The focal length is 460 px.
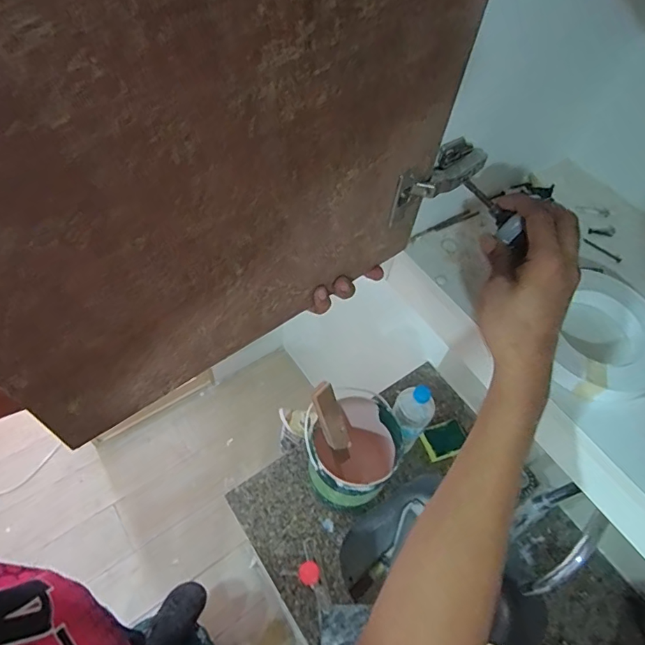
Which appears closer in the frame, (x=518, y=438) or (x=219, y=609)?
(x=518, y=438)

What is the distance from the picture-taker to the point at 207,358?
0.399 m

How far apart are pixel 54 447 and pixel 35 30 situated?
2027 mm

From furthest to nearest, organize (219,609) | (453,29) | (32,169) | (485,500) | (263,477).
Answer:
(219,609) → (263,477) → (485,500) → (453,29) → (32,169)

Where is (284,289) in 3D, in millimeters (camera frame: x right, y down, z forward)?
(-33, -28, 398)

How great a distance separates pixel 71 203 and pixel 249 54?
11.1 cm

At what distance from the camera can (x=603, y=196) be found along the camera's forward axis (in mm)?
590

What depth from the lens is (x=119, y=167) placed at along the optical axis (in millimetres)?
221

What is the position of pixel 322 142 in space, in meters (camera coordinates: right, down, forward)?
(0.000, -0.117, 0.302)

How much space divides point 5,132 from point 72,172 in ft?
0.103

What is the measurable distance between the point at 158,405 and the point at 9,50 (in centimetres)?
199.8

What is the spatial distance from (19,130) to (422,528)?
36.5cm

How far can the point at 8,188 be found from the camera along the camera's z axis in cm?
19.6

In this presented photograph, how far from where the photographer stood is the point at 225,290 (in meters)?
0.345

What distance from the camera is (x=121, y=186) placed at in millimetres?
228

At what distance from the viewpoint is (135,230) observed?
252mm

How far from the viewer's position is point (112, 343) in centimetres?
30.5

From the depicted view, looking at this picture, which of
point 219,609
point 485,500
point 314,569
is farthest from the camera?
point 219,609

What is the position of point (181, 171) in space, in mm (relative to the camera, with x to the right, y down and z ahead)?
(-75, -80, 245)

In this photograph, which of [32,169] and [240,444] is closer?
[32,169]

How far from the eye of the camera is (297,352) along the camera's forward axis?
6.582 ft

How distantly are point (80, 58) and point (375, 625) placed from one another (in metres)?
0.404

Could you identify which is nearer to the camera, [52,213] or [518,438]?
[52,213]
